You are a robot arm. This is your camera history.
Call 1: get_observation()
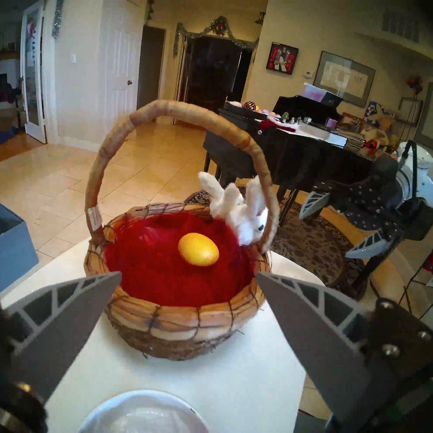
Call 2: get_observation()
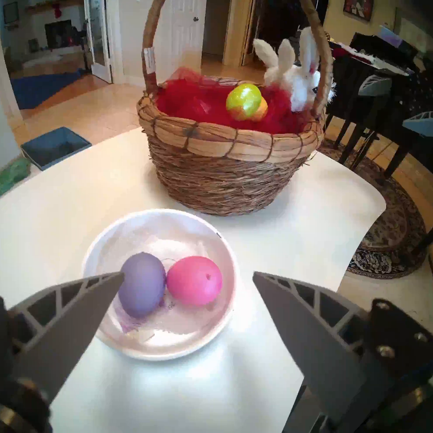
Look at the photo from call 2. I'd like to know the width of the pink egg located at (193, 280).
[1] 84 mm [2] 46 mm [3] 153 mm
[2] 46 mm
